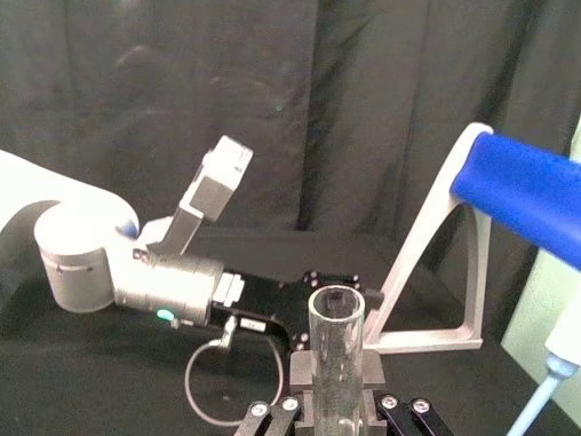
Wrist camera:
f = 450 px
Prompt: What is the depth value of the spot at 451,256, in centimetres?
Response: 96.0 centimetres.

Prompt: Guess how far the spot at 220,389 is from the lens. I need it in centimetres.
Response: 44.7 centimetres.

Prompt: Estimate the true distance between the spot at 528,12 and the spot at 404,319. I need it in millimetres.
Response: 564 millimetres.

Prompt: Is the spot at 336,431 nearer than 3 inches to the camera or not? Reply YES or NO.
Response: NO.

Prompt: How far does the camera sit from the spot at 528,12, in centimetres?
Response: 74.8 centimetres.

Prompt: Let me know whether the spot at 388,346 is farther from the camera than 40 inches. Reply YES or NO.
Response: NO.

